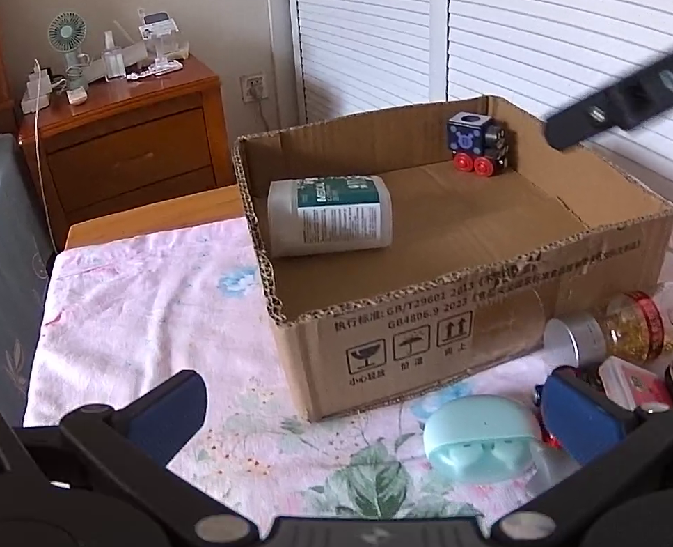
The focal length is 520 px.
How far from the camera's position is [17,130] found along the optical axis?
106.7cm

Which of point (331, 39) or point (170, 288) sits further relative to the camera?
point (331, 39)

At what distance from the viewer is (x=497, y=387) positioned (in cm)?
28.3

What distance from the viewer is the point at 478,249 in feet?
1.194

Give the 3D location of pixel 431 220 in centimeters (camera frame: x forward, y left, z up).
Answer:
(40.4, -7.5, 4.2)

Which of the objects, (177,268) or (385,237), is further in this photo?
(177,268)

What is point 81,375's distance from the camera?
319mm

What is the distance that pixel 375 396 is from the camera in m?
0.278

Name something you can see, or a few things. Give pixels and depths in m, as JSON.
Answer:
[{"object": "white bottle", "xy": [330, 215], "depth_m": 0.343}, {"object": "pink sheet", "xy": [152, 315], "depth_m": 0.364}, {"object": "little toy train", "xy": [479, 144], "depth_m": 0.440}, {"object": "box", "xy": [451, 301], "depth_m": 0.253}, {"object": "mint case", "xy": [475, 447], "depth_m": 0.238}, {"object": "gold jar", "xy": [635, 325], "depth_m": 0.258}]

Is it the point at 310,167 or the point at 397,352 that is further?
the point at 310,167

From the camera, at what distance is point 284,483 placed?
0.820 feet

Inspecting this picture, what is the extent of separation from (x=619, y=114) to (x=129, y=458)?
0.171 metres

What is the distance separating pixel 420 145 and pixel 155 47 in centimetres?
101.0

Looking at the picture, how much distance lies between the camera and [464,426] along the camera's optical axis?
0.245 metres

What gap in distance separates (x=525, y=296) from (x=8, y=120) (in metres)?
1.246

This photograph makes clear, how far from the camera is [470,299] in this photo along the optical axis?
256 mm

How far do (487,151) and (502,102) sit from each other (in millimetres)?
56

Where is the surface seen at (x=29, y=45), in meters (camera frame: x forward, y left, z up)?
(1.129, 0.848, 0.602)
